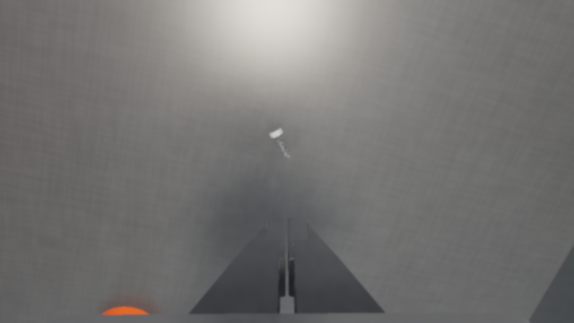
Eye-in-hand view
Q1. The bolt at x=279, y=139: more than 60 centimetres from the lens or not? Write 1 for yes and 0 for no.
A1. 0

Q2. Pixel x=118, y=130: more than 60 centimetres from the lens or not? Write 1 for yes and 0 for no.
A2. 0

Q3. Pixel x=511, y=47: more than 19 centimetres from the lens or not? Write 1 for yes and 0 for no.
A3. 1

Q4. Pixel x=491, y=186: more than 20 centimetres from the lens or not? Write 1 for yes and 0 for no.
A4. 1

Q5. Pixel x=189, y=152: more than 30 centimetres from the lens or not? Write 1 for yes and 0 for no.
A5. 1

Q6. Pixel x=539, y=311: more than 300 centimetres from the lens or not? Write 1 for yes and 0 for no.
A6. 0

Q7. Tell me how far into the scene pixel x=436, y=245 sits, measured from the camera. I need it in centimeters. A rough figure will do. Write numbers in words.
A7. forty-three centimetres

Q8. Can you tell how far pixel x=458, y=42 is from the camera, in centimeters? A rough figure will do. Write numbers in words.
A8. thirty-six centimetres

